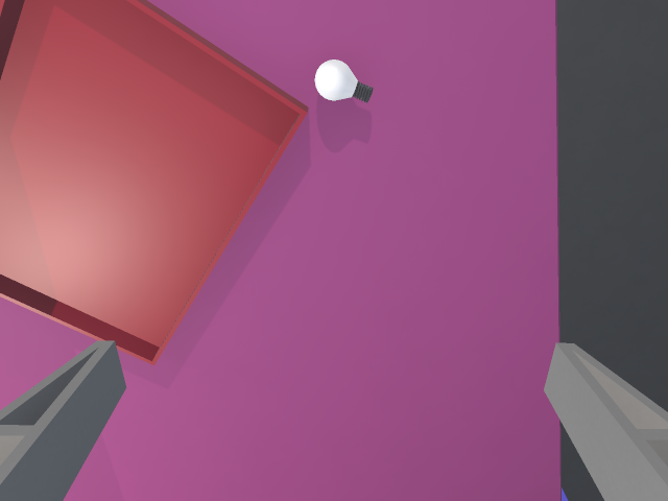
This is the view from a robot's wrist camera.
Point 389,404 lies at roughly 18.4 inches from the camera.
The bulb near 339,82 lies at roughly 11.9 inches from the camera.
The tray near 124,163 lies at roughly 13.7 inches from the camera.
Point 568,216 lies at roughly 46.7 inches from the camera.
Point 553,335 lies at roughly 17.0 inches from the camera.
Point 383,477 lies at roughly 20.4 inches from the camera.
